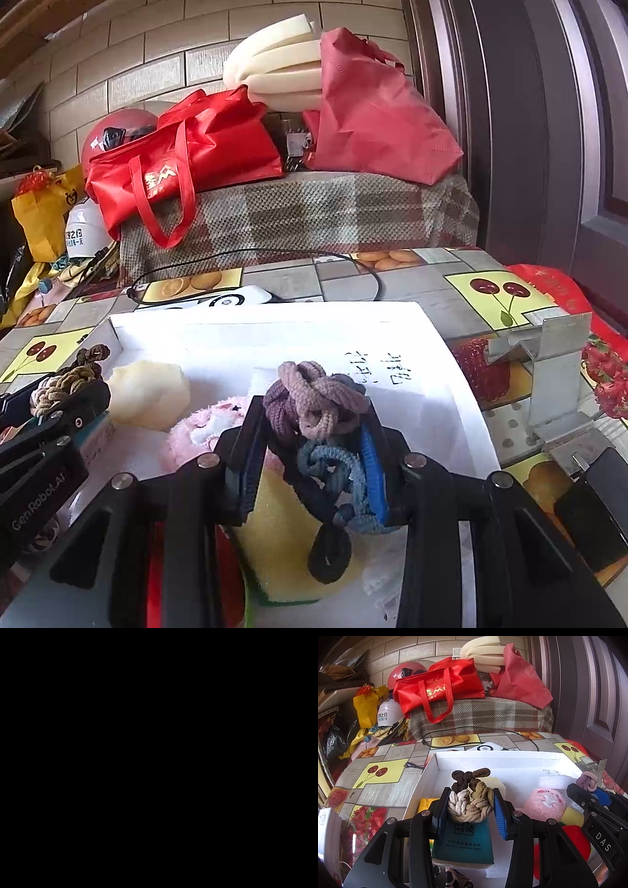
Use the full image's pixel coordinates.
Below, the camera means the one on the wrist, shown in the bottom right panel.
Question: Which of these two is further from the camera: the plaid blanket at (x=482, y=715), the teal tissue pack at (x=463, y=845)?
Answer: The plaid blanket

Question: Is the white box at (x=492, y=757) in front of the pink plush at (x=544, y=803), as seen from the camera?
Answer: No

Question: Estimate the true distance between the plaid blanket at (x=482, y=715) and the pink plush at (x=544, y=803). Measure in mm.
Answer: 447 millimetres

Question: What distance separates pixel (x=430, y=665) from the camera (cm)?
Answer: 39.5 centimetres

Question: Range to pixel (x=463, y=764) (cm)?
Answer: 22.6 centimetres

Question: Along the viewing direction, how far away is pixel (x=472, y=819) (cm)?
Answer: 8.9 centimetres

